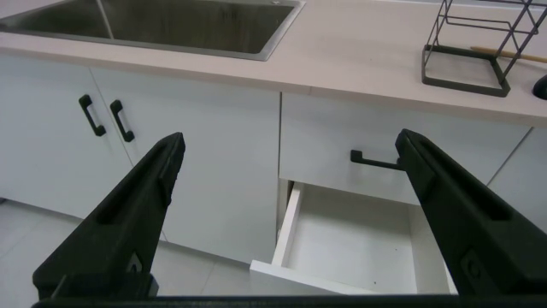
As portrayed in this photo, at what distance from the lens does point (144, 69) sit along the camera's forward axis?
48.5 centimetres

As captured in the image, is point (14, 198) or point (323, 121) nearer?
point (323, 121)

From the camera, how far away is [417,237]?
64.9 centimetres

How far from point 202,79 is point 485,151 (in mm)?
482

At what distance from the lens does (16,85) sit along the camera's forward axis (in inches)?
24.43

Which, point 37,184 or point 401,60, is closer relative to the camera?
point 401,60

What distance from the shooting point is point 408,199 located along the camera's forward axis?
21.71 inches

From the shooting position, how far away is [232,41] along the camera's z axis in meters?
0.858

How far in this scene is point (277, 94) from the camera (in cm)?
46.8

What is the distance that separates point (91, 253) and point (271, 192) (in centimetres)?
57.3

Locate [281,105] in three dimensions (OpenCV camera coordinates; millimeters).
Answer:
(16, -92, 486)

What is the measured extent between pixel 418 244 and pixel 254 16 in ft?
2.435

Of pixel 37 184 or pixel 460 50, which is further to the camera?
pixel 37 184

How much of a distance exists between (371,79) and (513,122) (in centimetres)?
20.7

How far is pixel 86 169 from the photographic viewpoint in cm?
76.3

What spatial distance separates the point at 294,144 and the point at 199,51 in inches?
9.92

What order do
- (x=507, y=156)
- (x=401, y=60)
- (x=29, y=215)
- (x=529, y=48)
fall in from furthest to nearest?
1. (x=29, y=215)
2. (x=529, y=48)
3. (x=401, y=60)
4. (x=507, y=156)

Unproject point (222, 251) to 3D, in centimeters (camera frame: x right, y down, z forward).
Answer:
(-15.6, 29.2, 86.4)

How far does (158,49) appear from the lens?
534 mm

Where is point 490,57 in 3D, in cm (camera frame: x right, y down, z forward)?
(39.5, -18.2, 49.7)

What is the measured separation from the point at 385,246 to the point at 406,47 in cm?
45.9

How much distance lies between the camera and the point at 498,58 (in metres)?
0.526

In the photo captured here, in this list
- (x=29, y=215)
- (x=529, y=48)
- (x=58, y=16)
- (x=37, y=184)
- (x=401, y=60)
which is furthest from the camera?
(x=29, y=215)
